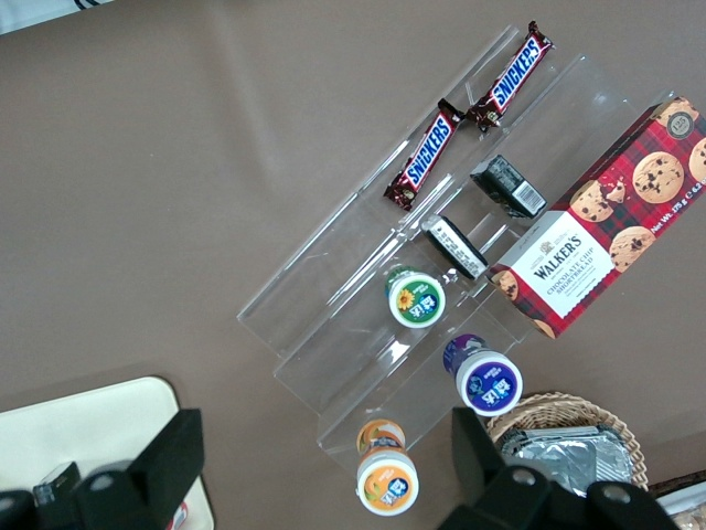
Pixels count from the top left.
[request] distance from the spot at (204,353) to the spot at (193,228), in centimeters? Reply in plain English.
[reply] About 16.5 centimetres.
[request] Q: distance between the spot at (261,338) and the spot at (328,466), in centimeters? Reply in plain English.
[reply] approx 19.8 centimetres
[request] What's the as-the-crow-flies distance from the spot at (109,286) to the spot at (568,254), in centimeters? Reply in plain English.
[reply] Estimated: 53.3 centimetres.
